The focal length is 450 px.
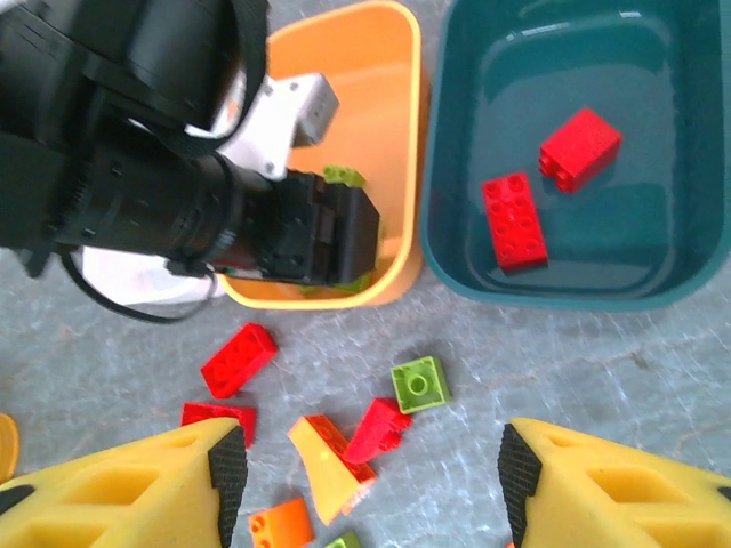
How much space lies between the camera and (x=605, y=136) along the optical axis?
0.28 metres

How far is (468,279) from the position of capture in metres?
0.32

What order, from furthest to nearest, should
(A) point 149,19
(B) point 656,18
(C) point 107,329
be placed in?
(C) point 107,329
(B) point 656,18
(A) point 149,19

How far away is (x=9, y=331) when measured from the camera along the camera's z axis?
0.55 m

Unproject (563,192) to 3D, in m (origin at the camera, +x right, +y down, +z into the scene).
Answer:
(0.137, -0.055, 0.314)

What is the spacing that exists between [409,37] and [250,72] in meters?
0.22

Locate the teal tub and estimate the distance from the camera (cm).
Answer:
(687, 274), 24.0 cm

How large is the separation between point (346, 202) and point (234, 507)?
0.20 metres

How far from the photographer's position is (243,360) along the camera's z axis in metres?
0.38

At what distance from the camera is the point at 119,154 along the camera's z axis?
0.16m

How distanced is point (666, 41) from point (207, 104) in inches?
12.41

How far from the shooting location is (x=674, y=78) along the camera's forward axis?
299 millimetres

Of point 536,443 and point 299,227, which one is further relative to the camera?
point 299,227

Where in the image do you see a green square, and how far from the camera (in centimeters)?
[419,383], 31.0 centimeters

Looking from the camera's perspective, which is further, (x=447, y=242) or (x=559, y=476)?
(x=447, y=242)

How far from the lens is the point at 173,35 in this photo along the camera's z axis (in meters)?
0.16

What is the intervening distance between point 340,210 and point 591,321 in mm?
178

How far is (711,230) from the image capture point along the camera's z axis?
0.760 ft

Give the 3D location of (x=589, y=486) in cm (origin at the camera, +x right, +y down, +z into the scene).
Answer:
(3.1, 3.1, 6.3)
